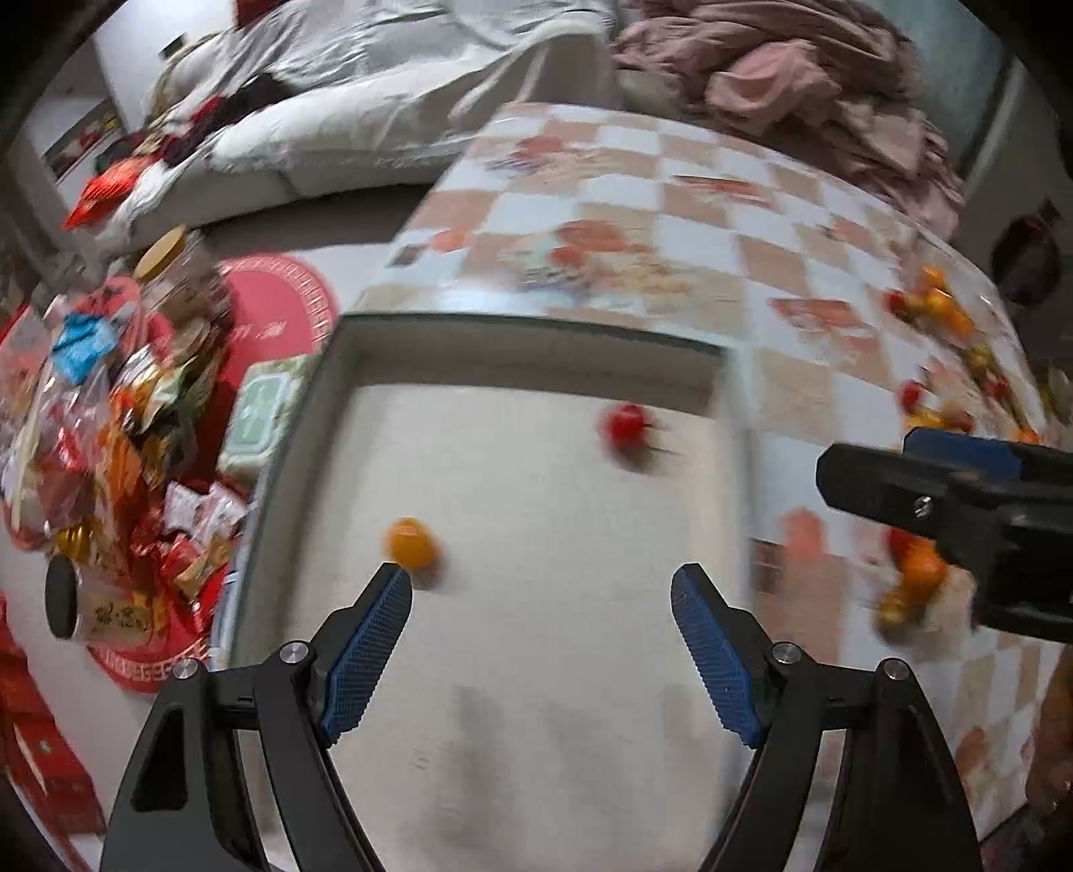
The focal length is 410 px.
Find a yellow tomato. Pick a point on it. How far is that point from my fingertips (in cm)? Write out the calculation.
Where the fingertips would meet: pixel (540, 565), depth ≈ 13.1 cm
Yellow tomato: pixel (411, 542), depth ≈ 16.3 cm
Forward = object depth - fingertip depth = 16.3 - 13.1 = 3.2 cm
Right of the fingertips ≈ -5.3 cm
Down from the fingertips ≈ 0.0 cm
Total distance = √(forward² + right² + down²) = √(3.2² + (-5.3)² + 0.0²) = 6.2 cm
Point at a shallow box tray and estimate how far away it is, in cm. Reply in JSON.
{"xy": [510, 333], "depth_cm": 20.2}
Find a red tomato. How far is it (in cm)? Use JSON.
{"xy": [624, 424], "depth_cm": 19.0}
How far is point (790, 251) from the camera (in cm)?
27.5
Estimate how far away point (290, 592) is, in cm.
16.9
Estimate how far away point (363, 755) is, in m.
0.14
